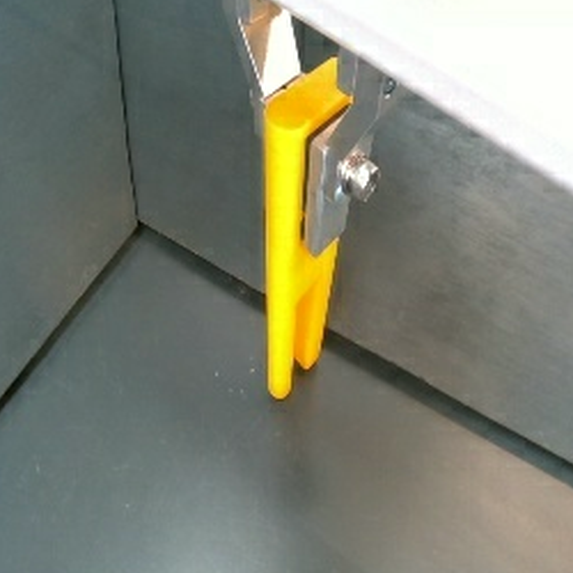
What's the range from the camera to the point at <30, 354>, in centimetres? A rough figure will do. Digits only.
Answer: 23
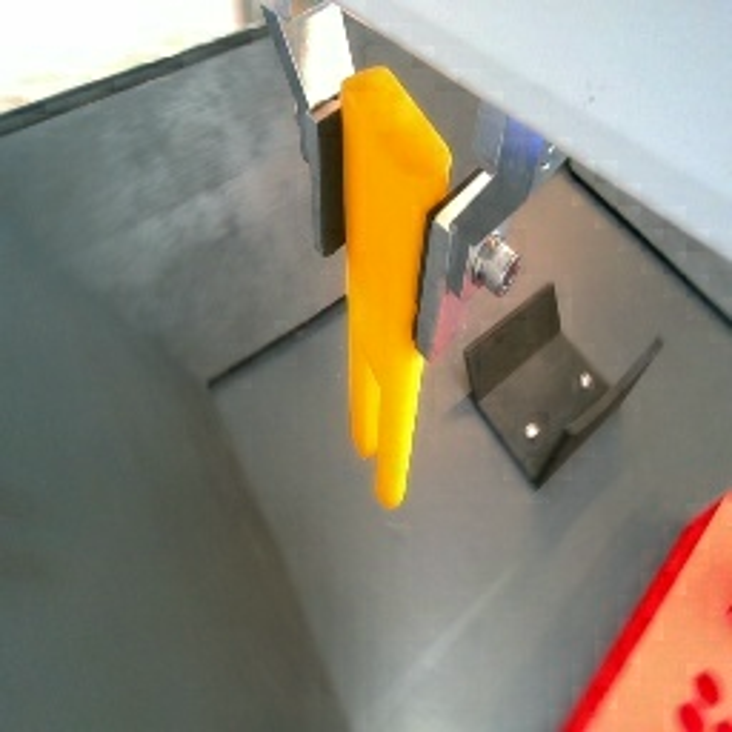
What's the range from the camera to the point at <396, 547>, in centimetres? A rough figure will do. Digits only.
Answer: 36
